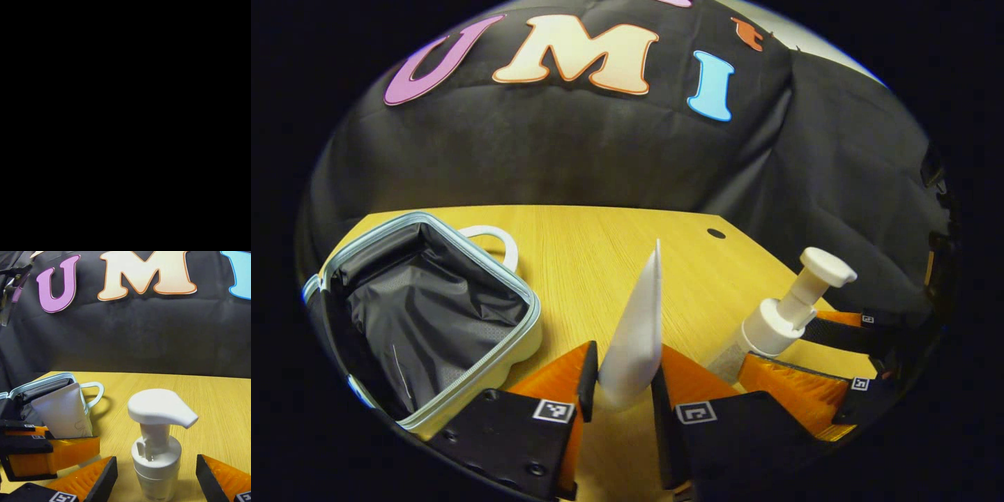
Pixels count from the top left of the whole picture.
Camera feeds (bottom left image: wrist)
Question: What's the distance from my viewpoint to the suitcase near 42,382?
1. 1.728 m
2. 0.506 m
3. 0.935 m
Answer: 2.

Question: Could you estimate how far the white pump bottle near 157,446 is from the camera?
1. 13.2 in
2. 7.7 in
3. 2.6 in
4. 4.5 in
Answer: 4.

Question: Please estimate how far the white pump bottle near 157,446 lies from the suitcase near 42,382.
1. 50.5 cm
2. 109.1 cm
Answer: 1.

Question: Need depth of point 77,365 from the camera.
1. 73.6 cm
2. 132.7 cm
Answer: 1.

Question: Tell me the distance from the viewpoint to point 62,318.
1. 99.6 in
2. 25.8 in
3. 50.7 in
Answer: 2.

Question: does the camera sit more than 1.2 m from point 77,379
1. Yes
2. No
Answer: 2.

